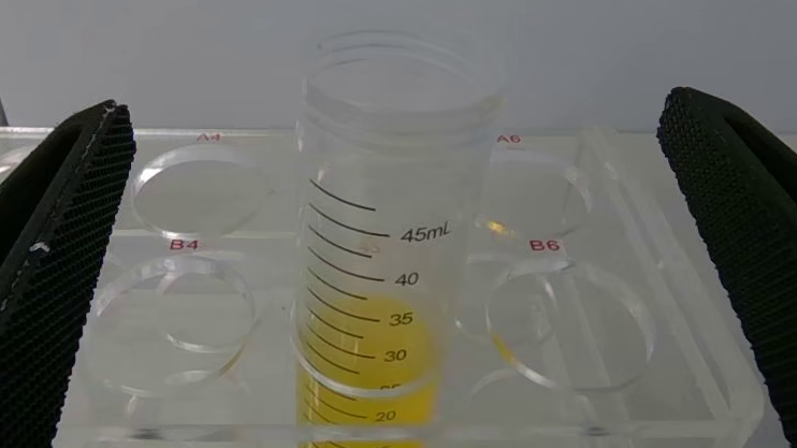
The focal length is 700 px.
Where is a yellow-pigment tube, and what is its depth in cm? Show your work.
Position in the image: (380, 265)
Edge pixels: (301, 252), (459, 288)
Apparent span = √((459 - 301)² + (288 - 252)²) = 162 px
True span ≈ 2.6 cm
Distance from the camera = focal length × true span / apparent span = 700 × 2.6 / 162 = 11.2 cm
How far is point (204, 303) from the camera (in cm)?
20.2
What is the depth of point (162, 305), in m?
0.201
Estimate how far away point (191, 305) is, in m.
0.201
